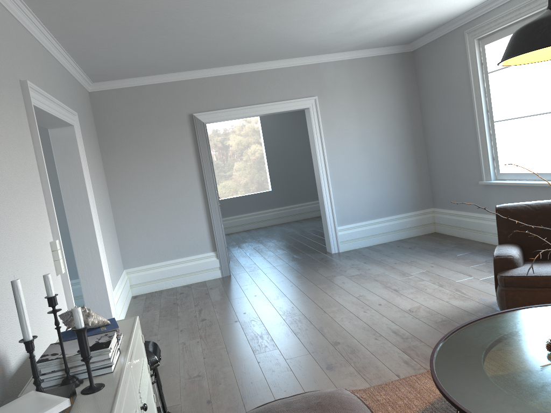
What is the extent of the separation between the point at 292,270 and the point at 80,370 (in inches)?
175

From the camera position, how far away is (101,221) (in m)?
5.18

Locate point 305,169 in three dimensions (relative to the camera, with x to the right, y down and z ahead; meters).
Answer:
(0.68, -0.76, 10.79)

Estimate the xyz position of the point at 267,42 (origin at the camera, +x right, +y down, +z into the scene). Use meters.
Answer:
(-0.09, -1.79, 5.33)

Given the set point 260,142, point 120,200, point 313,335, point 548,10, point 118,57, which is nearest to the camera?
point 548,10

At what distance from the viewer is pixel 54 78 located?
4.09m

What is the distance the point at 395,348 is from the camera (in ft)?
11.0

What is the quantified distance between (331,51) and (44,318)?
5.02m

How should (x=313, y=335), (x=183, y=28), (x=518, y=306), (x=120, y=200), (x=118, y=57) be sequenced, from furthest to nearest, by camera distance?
(x=120, y=200) > (x=118, y=57) > (x=183, y=28) > (x=313, y=335) > (x=518, y=306)

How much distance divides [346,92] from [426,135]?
1341mm

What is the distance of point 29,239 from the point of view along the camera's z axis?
2643mm

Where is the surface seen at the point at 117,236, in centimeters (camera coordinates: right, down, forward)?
(-204, 42, 613)

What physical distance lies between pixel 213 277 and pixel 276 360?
302 cm

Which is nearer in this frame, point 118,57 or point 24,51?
point 24,51

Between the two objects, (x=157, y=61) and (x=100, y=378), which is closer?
(x=100, y=378)

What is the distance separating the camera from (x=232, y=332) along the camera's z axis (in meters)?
4.22

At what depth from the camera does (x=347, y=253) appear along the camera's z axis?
663cm

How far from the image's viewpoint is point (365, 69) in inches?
265

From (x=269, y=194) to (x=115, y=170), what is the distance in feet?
16.2

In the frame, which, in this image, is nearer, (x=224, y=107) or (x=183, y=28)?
(x=183, y=28)

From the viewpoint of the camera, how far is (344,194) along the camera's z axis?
22.2ft

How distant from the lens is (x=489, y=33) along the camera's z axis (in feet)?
17.2

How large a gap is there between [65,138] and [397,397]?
364 cm
